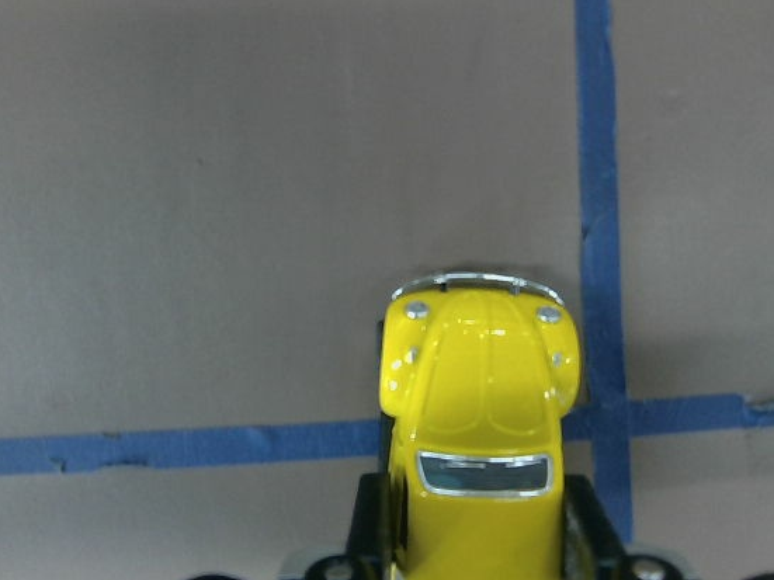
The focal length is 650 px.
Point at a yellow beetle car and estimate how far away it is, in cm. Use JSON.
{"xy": [479, 347], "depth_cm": 14.6}
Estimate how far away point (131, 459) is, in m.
0.171
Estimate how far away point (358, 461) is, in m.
0.174
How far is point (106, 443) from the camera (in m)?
0.171
